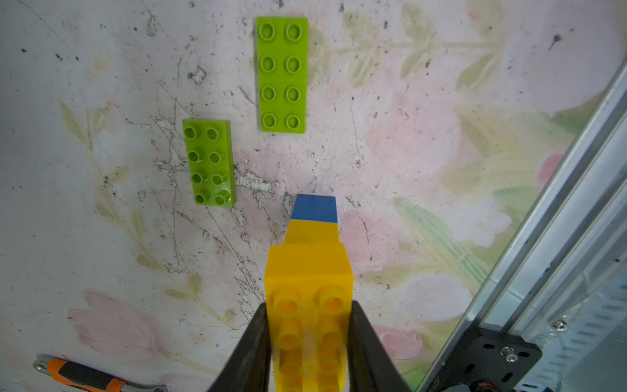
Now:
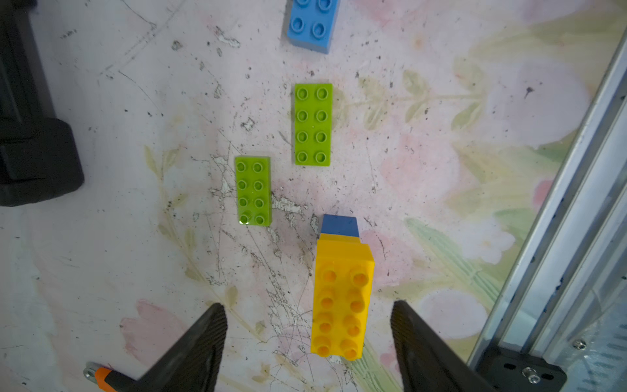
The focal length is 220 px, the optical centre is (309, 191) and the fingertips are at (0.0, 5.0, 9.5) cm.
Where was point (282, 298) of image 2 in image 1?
[253, 285]
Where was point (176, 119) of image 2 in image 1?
[98, 65]
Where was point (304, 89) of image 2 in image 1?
[269, 24]
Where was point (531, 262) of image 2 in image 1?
[525, 245]
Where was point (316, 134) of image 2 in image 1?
[287, 90]
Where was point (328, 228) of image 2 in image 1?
[300, 213]
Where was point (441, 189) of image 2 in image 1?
[437, 164]
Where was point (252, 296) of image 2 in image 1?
[218, 284]
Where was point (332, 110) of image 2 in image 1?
[308, 59]
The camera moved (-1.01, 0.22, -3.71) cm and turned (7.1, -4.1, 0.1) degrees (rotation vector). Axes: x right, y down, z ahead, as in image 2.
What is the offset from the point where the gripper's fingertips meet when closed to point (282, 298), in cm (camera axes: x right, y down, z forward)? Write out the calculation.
Match in image 1: (253, 285)
Lens distortion: small, but non-square pixels can throw off triangulation
Depth by eye ≈ 25.0 cm
Right of the camera ≈ -3.0 cm
Down from the camera ≈ 11.4 cm
From the fingertips = (right, down, depth) − fingertips = (-3.0, 11.4, 25.0) − (0.0, 5.0, 9.5) = (-3.0, 6.4, 15.5) cm
Would closing now pinch that exact spot? no
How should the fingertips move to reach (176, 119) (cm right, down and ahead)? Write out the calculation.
Match in image 1: (98, 65)
Lens distortion: small
Without the rotation = (98, 65) rotated by (-7.1, 4.1, -0.1) degrees = (137, 105)
Shift in x = 137 − 176 = -39 px
Pixels from centre = 137 − 309 = -172 px
Depth = (focal length × move right − pixels from centre × move ahead) ÷ shift = (220 × (-1.01) − (-172) × (-3.71)) ÷ (-39) = (-222.2 − 638.12) ÷ (-39) = -860.32 ÷ (-39) = 22.1 cm
Right of the camera ≈ -13.3 cm
Down from the camera ≈ -6.8 cm
From the fingertips = (right, down, depth) − fingertips = (-13.3, -6.8, 22.1) − (0.0, 5.0, 9.5) = (-13.3, -11.8, 12.6) cm
Would closing now pinch that exact spot? no
